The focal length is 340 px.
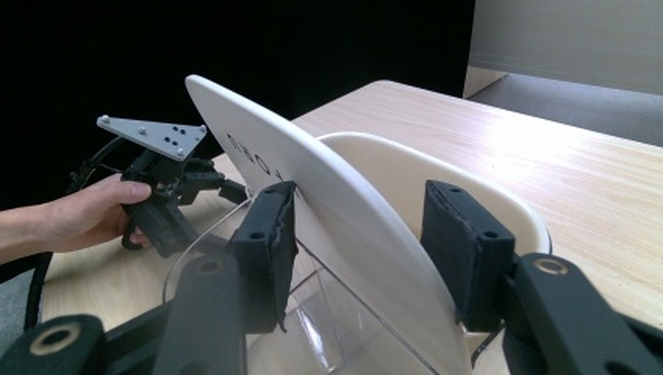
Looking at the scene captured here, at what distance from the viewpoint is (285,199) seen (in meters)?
0.092

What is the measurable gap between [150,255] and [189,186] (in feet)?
0.319

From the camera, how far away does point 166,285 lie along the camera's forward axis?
326mm

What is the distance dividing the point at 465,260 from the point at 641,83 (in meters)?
1.738

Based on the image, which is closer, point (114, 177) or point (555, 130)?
point (114, 177)

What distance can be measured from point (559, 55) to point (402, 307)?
1.799 m

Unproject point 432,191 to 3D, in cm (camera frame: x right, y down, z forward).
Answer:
(2.8, 0.1, 9.5)

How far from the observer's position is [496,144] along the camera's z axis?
434mm

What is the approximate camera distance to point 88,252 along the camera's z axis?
0.413m

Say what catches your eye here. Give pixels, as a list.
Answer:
- clear wall (329, 321)
- lid (258, 141)

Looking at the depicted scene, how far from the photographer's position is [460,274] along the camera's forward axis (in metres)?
0.079

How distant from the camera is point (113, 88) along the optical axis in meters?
0.723

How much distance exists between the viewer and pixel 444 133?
481 mm

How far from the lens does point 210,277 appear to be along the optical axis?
0.211 feet

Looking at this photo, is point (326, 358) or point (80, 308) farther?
point (80, 308)

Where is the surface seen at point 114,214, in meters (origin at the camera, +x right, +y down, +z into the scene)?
(-0.231, 0.030, 0.362)

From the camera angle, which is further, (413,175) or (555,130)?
(555,130)

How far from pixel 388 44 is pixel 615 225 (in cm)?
100.8
